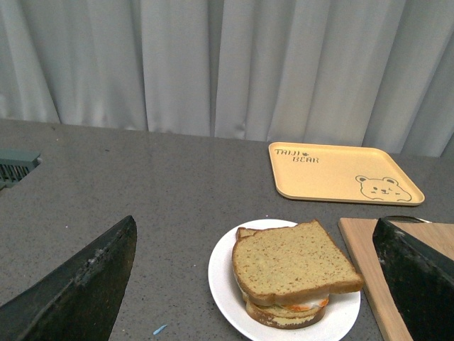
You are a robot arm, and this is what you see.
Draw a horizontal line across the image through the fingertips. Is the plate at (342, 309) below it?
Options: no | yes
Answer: yes
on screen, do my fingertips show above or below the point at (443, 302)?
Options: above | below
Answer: above
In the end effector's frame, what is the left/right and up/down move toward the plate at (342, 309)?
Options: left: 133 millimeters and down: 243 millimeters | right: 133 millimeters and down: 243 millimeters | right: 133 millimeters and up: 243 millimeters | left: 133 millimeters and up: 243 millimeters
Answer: right: 133 millimeters and down: 243 millimeters
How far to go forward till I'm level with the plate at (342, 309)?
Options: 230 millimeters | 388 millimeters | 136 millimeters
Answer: 136 millimeters
